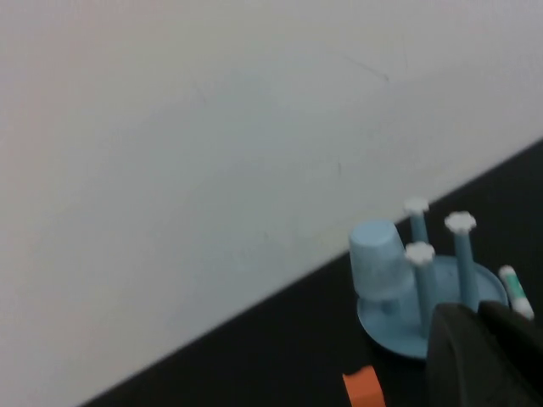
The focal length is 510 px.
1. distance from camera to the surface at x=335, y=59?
around 716 mm
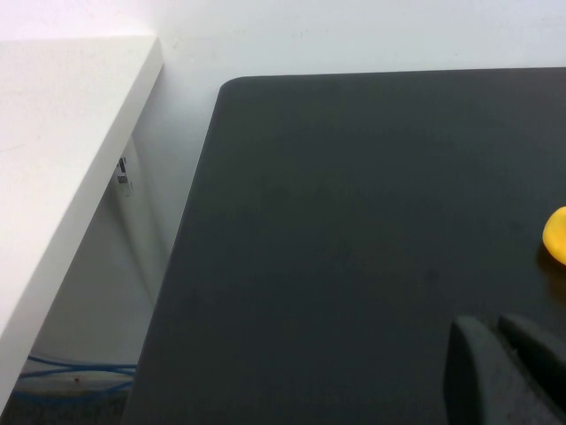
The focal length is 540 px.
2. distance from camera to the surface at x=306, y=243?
around 472 mm
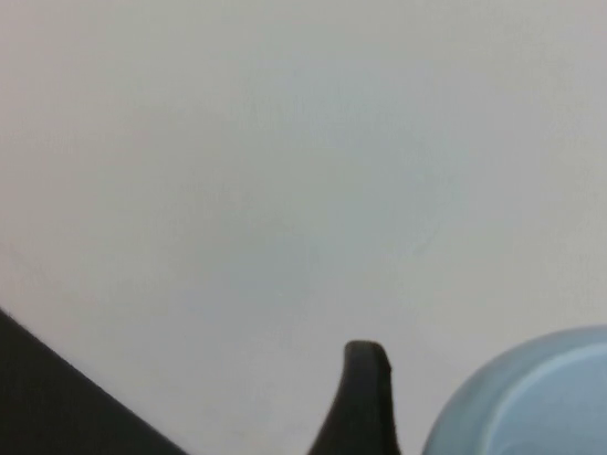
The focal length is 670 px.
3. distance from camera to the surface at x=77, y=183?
around 624 mm
